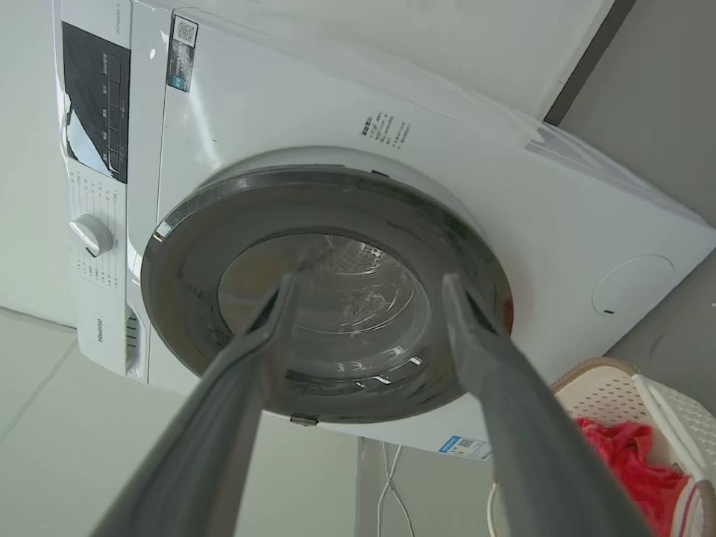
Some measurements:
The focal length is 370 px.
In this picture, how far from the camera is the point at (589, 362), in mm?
roughly 475 millimeters
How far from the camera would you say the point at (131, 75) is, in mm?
roughly 372 millimeters
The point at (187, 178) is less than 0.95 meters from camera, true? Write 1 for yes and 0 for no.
1
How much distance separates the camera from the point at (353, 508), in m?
roughly 1.335 meters
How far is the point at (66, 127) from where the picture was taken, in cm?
roughly 42.1 centimeters
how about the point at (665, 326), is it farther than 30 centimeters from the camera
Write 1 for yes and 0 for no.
1
